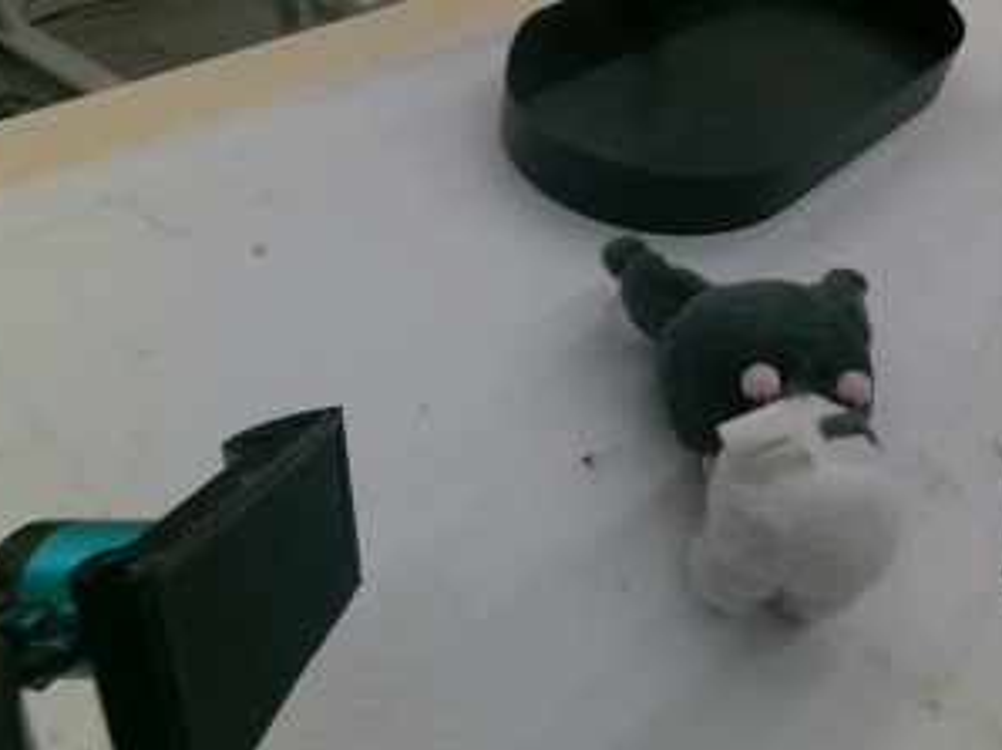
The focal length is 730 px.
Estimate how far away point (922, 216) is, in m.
0.35
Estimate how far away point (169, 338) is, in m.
0.24
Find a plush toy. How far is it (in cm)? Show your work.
Position in the image: (764, 341)
Opposite edges: (738, 285), (829, 612)
Size in pixels = sqrt((829 - 738)^2 + (612 - 285)^2) = 339 px
True size: about 9.5 cm
Depth = focal length * true size / size in pixels = 730 * 9.5 / 339 = 20.5 cm
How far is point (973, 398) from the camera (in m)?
0.27
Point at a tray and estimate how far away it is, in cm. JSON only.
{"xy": [690, 109], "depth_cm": 37.8}
